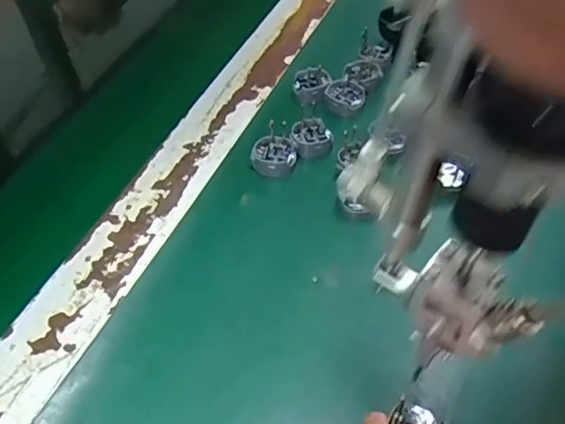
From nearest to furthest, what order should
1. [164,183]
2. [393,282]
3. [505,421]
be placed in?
[393,282]
[505,421]
[164,183]

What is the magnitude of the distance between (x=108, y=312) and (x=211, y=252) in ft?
0.215

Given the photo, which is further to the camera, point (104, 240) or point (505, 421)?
point (104, 240)

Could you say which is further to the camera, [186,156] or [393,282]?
[186,156]

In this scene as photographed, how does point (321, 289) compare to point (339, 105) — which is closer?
point (321, 289)

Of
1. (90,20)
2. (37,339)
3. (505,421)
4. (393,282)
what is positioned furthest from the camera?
(90,20)

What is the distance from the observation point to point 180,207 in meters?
0.348

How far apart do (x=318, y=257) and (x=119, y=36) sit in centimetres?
121.5

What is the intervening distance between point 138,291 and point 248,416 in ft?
0.297

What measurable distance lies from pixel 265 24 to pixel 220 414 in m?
0.339

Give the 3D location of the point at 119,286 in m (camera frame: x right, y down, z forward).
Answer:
(-0.090, 0.041, 0.311)

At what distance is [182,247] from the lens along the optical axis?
1.072 ft

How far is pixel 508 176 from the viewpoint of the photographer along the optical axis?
139mm

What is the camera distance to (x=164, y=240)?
33.2 cm

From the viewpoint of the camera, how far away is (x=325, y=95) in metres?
0.404

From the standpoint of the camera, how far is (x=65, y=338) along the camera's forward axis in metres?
0.291

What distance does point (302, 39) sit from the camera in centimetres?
47.9

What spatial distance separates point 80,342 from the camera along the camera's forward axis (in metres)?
0.290

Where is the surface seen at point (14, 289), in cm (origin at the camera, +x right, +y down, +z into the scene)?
(-34.2, 9.9, 71.7)

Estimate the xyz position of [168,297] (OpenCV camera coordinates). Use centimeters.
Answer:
(-6.2, 4.7, 30.4)

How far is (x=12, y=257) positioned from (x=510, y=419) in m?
0.654

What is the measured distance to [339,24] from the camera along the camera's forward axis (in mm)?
514

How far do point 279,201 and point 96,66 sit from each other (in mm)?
1155
